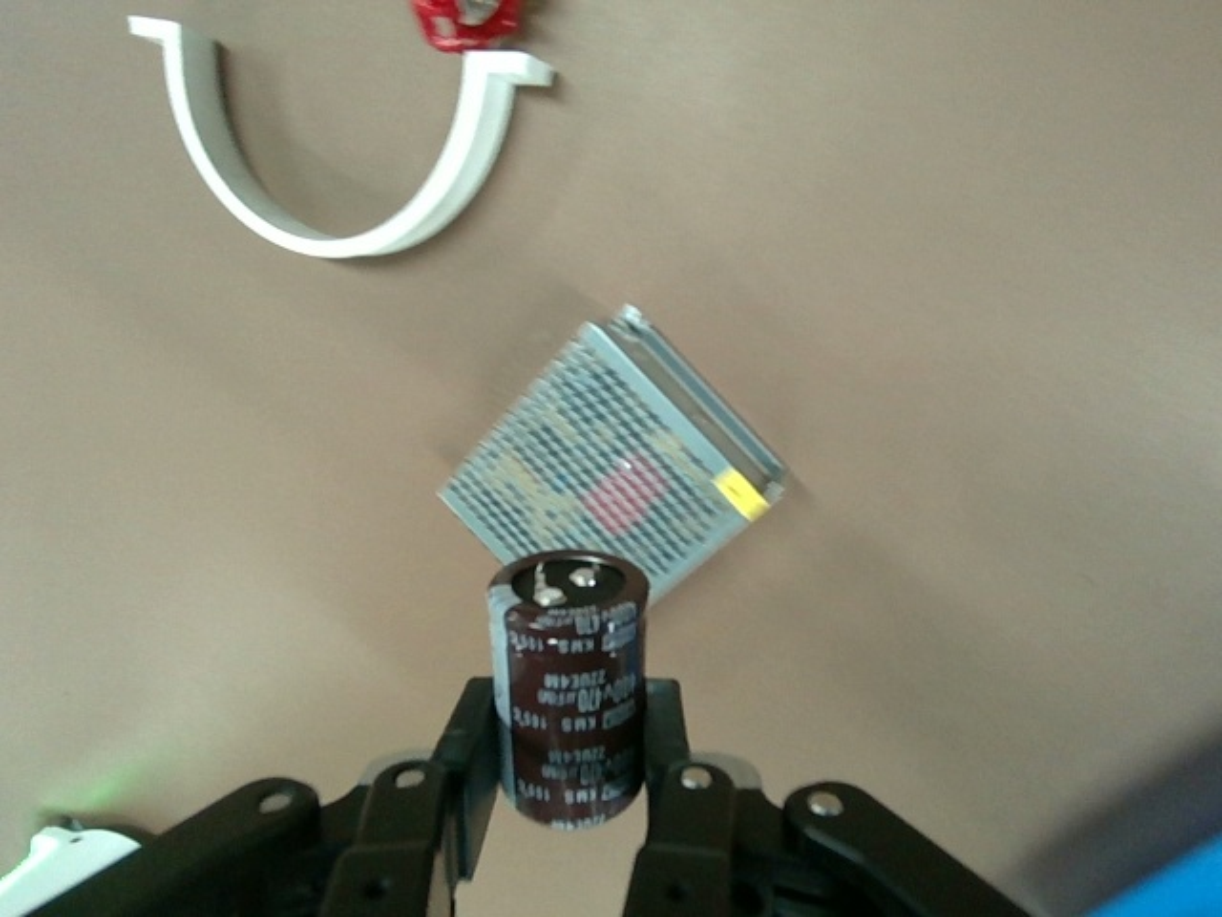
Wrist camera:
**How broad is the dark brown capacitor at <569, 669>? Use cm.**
About 2.8 cm

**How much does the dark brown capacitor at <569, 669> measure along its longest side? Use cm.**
About 5.2 cm

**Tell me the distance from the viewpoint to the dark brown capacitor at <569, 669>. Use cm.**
About 13.0 cm

